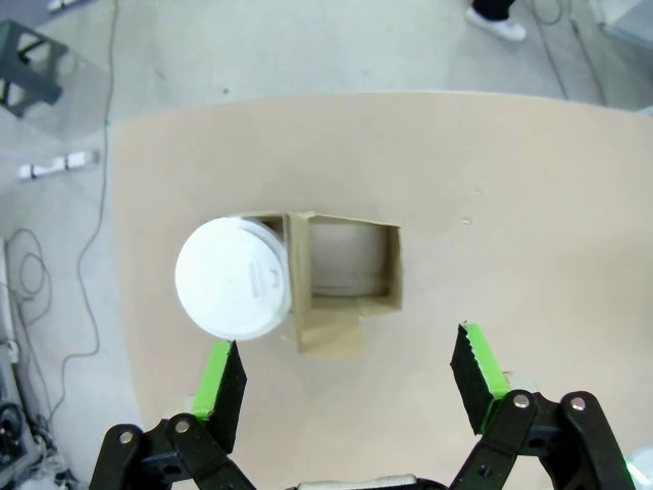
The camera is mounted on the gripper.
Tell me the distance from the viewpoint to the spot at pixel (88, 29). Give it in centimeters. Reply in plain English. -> From the lens, the spot at pixel (88, 29) is about 132.4 centimeters away.
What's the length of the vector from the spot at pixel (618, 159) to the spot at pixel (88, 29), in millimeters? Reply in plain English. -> The vector from the spot at pixel (618, 159) to the spot at pixel (88, 29) has a length of 2094 millimeters.
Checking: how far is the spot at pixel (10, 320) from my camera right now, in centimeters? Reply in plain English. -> From the lens, the spot at pixel (10, 320) is about 136.1 centimeters away.
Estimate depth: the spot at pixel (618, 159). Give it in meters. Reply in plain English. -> The distance from the camera to the spot at pixel (618, 159) is 0.428 meters.
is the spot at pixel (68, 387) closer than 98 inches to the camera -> yes
